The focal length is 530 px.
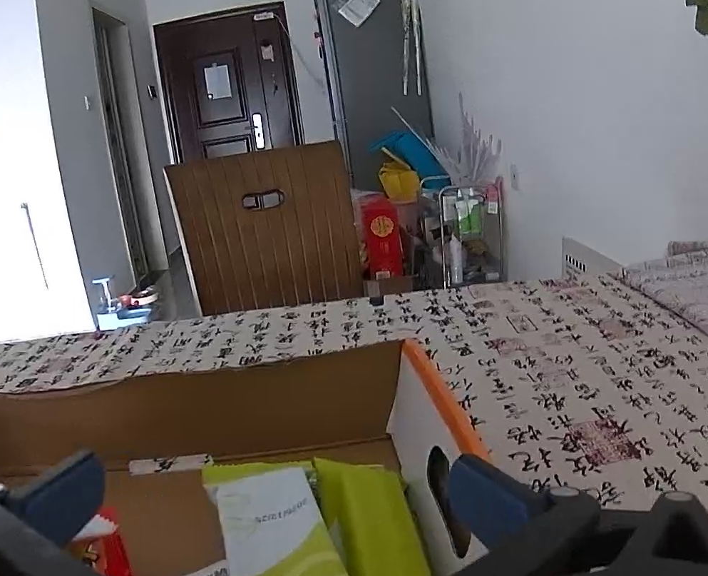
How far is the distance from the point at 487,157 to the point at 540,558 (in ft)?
7.131

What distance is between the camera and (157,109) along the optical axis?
13.636ft

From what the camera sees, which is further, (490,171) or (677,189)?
(490,171)

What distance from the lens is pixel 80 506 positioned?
102 mm

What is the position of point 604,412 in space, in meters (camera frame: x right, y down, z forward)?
(0.182, 0.084, 0.342)

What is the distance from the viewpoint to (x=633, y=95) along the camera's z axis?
39.57 inches

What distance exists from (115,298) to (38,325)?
0.484 metres

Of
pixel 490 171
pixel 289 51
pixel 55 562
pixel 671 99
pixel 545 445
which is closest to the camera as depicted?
pixel 55 562

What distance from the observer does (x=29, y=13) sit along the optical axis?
2.099m

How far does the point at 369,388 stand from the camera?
32.7 cm

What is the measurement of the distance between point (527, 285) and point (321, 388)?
1.247 ft

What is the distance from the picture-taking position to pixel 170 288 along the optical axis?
349.7 cm

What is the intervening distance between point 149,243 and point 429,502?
3.872 m

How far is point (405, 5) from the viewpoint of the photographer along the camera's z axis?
8.920 feet

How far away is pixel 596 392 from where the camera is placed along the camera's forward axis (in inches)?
14.54

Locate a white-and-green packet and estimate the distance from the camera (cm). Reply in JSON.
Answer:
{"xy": [276, 539], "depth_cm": 19.1}

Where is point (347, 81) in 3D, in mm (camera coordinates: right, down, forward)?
(-10, -1167, 2843)

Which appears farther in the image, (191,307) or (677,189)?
(191,307)
